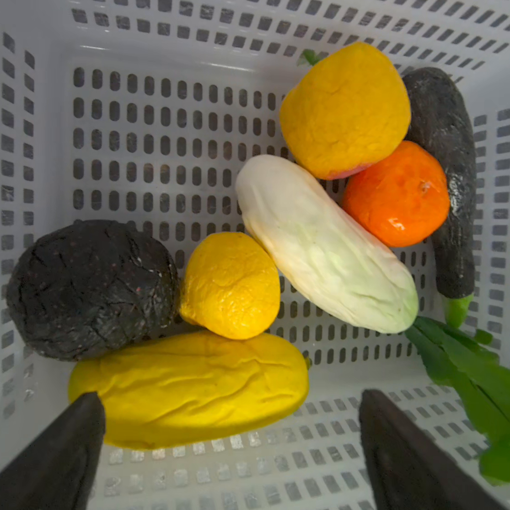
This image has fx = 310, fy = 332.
To drag the large yellow fruit at x=344, y=113 toward the centre of the photo, which way should it be pulled, right or left?
Answer: Left
A horizontal line sweeps up the photo from the bottom edge. Which of the white-green cabbage or the large yellow fruit at x=344, y=113 does it touch first?
Answer: The white-green cabbage
Which side should I shove the white-green cabbage from, left or right, so it slides out of the frame across the closer side edge?
Answer: Left
If this photo were flipped top-to-bottom, on which side would the white-green cabbage appear, right or left?
Answer: Right
